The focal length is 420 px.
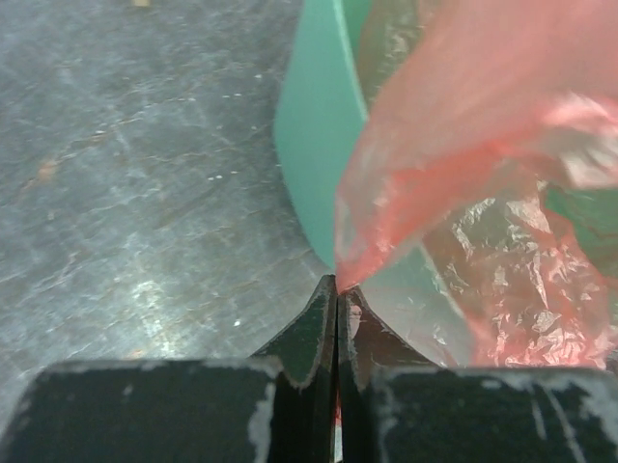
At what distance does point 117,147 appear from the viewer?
36.5cm

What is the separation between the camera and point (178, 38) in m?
0.38

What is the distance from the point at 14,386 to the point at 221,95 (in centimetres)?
29.2

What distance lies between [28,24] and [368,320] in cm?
39.8

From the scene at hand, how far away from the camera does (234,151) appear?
38.4cm

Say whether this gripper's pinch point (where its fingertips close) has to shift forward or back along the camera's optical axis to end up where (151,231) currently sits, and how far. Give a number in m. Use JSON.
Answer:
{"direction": "forward", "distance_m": 0.220}

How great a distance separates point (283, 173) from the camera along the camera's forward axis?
379 mm

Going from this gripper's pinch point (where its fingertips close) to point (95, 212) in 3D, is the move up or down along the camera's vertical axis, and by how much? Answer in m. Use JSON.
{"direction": "up", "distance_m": 0.035}

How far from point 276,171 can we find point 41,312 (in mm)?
225

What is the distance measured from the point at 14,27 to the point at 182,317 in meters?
0.27

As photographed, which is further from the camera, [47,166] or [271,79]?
[271,79]

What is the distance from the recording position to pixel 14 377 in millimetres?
346

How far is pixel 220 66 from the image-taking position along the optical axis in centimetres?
38.4

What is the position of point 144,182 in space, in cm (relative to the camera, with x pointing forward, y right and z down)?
(36.9, -14.0, -4.2)

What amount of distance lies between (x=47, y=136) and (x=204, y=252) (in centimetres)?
15.5

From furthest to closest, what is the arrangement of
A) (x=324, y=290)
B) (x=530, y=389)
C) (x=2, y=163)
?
(x=2, y=163) > (x=324, y=290) > (x=530, y=389)

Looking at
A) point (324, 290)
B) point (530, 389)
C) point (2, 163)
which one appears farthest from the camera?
point (2, 163)

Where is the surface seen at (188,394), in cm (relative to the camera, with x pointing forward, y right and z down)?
(3.3, -0.9, 1.2)

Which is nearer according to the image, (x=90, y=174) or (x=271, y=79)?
(x=90, y=174)

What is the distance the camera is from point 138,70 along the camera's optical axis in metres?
0.37

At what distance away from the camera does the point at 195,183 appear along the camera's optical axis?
0.38m

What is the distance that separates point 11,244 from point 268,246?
20.3 cm

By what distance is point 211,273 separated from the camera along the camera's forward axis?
378mm

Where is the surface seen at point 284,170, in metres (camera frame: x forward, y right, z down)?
(0.368, -0.021, -0.054)

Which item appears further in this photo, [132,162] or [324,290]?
[132,162]

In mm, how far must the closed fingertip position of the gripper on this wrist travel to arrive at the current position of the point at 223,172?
259

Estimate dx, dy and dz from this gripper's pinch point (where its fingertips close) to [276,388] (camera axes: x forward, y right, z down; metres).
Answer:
(-0.112, -0.013, -0.005)
